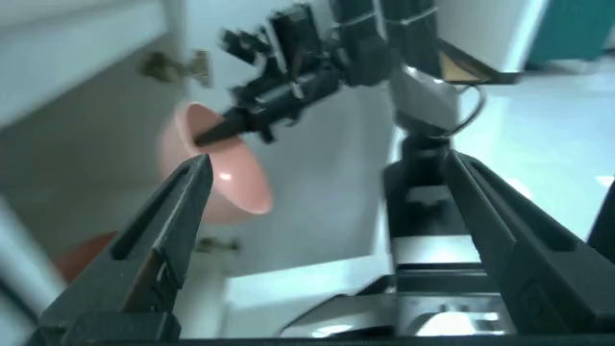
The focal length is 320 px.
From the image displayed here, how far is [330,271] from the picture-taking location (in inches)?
37.32

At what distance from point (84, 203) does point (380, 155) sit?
55.8 centimetres

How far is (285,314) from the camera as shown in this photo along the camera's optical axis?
0.83 meters

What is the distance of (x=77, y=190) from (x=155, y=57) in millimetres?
310

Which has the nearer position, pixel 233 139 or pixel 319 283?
pixel 233 139

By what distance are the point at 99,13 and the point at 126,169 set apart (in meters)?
0.41

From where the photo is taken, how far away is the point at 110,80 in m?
0.48

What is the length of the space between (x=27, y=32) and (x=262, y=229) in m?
0.57

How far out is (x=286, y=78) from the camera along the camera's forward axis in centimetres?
38.4

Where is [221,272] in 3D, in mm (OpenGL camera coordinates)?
(-208, -238, -777)

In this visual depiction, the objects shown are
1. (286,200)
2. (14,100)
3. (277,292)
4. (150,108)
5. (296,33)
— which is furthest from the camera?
(277,292)

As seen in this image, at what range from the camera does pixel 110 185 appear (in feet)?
1.97

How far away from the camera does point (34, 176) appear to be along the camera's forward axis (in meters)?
0.60

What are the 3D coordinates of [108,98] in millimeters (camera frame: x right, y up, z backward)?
(-317, 125, -503)

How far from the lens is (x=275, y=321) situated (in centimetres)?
80.9

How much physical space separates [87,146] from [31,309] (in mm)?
475

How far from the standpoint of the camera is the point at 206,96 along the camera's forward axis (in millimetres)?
510

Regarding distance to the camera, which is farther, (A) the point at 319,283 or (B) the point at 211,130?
(A) the point at 319,283

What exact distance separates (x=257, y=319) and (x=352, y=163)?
0.48m

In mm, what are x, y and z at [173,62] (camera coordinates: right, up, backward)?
(-198, 170, -471)

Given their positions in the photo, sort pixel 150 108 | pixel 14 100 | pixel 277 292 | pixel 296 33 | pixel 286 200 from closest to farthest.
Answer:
1. pixel 14 100
2. pixel 296 33
3. pixel 150 108
4. pixel 286 200
5. pixel 277 292

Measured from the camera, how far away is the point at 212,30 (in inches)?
17.89

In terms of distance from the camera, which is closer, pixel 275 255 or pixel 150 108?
pixel 150 108
